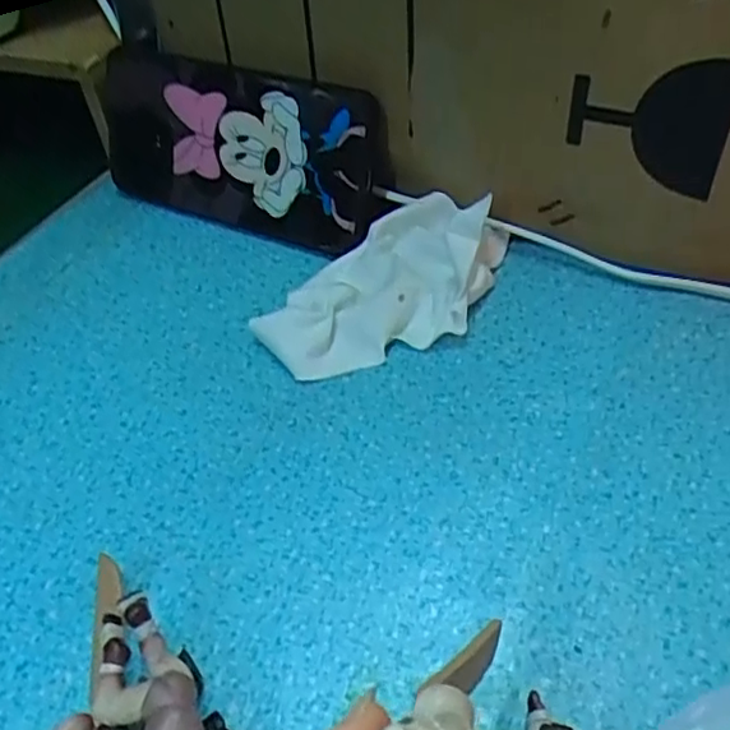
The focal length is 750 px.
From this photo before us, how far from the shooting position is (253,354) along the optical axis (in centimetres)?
31.7

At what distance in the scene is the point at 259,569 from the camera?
246mm

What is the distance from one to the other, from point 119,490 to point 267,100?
7.28 inches

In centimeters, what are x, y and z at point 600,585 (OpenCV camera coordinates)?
(7.3, 6.8, 23.4)

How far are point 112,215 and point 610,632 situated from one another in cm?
31.5

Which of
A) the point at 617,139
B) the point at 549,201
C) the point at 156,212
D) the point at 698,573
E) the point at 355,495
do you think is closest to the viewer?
the point at 698,573

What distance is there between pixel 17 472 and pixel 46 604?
2.33 inches

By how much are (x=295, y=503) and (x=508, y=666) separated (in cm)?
8.9

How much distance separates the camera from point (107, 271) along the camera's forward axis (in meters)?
0.365

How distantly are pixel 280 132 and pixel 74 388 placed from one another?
146mm

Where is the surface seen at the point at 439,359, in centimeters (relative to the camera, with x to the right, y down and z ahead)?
(3.0, -0.2, 30.7)

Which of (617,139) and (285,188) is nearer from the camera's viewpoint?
(617,139)

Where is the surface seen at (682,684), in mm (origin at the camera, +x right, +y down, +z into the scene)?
(89, 89, 211)

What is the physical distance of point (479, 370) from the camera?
0.990 feet

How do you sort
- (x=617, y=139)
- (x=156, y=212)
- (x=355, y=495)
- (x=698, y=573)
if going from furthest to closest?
(x=156, y=212) → (x=617, y=139) → (x=355, y=495) → (x=698, y=573)

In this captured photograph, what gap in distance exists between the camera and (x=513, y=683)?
0.215m

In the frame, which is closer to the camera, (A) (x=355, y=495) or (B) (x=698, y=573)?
(B) (x=698, y=573)

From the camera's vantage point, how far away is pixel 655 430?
27.3 centimetres

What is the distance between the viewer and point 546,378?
295mm

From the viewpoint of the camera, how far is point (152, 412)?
29.8cm

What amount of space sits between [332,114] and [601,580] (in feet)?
0.716

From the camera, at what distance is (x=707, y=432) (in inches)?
10.68

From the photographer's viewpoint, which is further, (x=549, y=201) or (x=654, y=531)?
(x=549, y=201)
